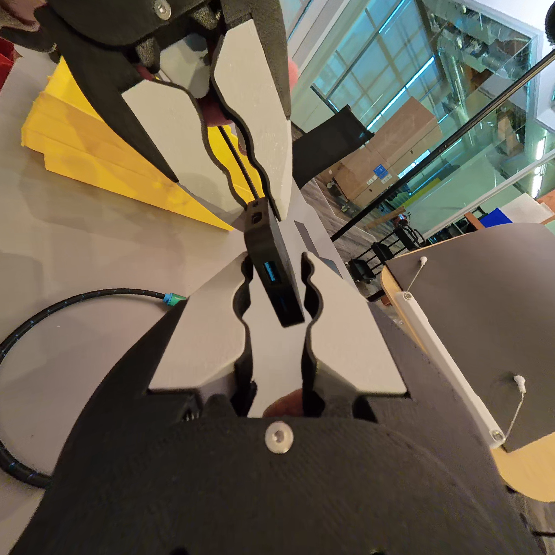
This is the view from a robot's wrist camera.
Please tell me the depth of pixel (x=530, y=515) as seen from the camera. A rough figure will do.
216 cm
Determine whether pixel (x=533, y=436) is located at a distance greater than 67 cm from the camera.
no
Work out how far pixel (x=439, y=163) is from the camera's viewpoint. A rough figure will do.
460 cm
